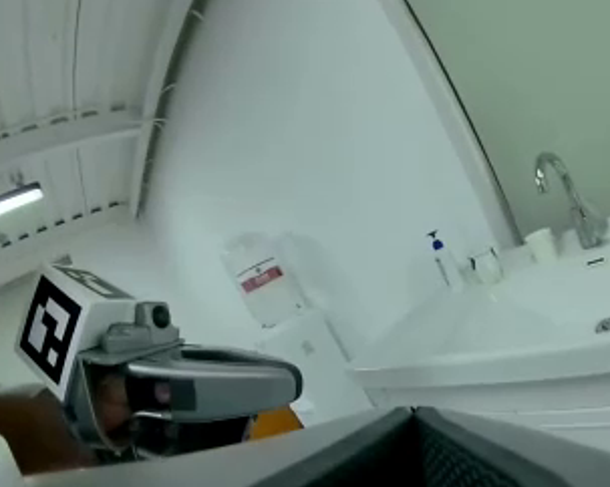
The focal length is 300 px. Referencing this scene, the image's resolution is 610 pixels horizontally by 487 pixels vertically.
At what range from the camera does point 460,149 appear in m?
0.82

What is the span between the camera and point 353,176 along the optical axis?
115.0 centimetres

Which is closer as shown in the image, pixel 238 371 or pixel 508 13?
pixel 238 371

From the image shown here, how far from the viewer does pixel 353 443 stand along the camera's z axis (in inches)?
3.19

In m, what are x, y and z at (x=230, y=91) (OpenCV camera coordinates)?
(-0.444, -0.826, 1.688)

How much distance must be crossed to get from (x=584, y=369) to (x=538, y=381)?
3.79 inches

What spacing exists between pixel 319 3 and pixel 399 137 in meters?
0.65

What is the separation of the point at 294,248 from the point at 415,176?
2.673 feet

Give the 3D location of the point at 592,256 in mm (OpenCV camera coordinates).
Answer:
(633, 21, 478)

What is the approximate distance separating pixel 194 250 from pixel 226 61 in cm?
172.9

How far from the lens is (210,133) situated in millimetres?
1995

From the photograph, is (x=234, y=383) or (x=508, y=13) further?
(x=508, y=13)

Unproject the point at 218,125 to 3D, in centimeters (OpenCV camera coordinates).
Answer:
(-54.3, -69.9, 188.3)

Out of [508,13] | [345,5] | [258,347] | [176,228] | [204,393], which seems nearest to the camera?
[204,393]

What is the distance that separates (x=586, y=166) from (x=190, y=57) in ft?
7.76

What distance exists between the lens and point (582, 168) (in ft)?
2.04

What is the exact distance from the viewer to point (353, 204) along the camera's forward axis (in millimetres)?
1192

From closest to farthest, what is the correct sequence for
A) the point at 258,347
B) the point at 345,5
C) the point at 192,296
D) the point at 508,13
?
the point at 508,13, the point at 345,5, the point at 258,347, the point at 192,296

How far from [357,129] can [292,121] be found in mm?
380

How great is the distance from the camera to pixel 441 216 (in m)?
0.89

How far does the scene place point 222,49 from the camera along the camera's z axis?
5.435 feet

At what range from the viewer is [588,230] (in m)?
0.50

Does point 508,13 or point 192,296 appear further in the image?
point 192,296
